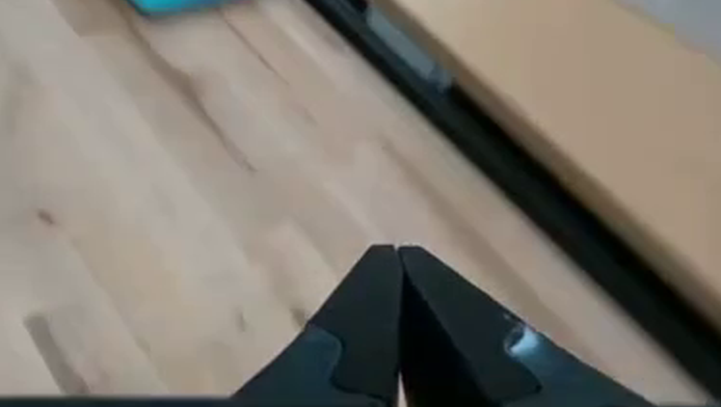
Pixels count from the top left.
How far does the camera sit from pixel (x=438, y=305)? 8.2 centimeters
Pixel (x=56, y=230) and pixel (x=162, y=110): which one is nearer to the camera? pixel (x=56, y=230)
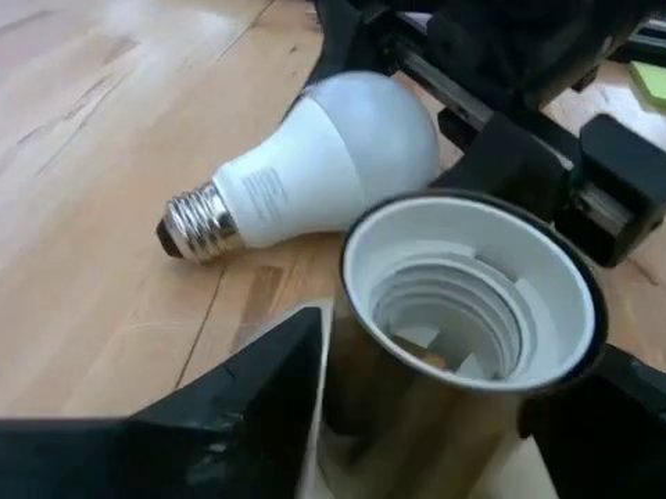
How far does the camera sit from the lightbulb at pixel (x=323, y=153)? 15.7 centimeters
Pixel (x=27, y=149) and the socket at pixel (x=462, y=312): which one is nearer to the camera? the socket at pixel (x=462, y=312)
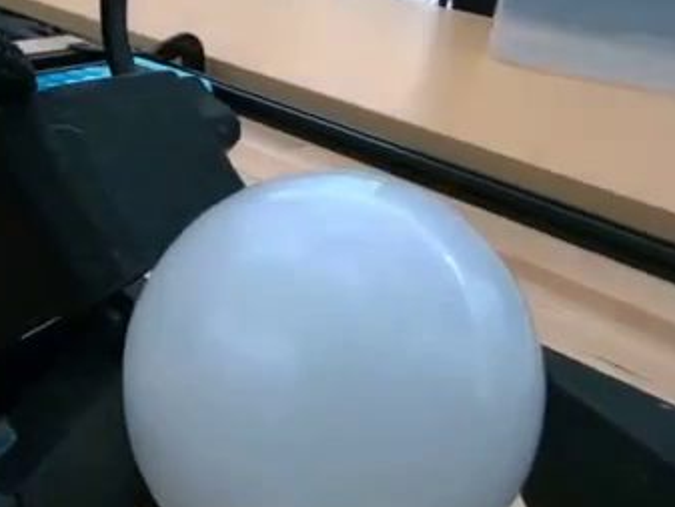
How far does the camera sit from pixel (x=559, y=187)? 55.4 centimeters
The globe at pixel (x=333, y=375) and pixel (x=473, y=35): which one is nearer to the camera? the globe at pixel (x=333, y=375)
